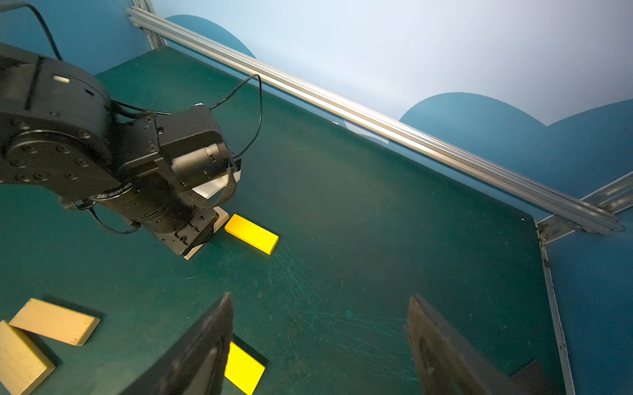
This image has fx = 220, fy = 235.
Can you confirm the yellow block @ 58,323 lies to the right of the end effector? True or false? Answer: False.
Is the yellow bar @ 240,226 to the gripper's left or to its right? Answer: Left.
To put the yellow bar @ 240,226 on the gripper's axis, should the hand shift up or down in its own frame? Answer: Down.
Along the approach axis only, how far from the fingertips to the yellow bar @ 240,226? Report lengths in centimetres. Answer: ~26.6 centimetres.
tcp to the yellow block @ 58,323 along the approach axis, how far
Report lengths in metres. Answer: ~0.121 metres.
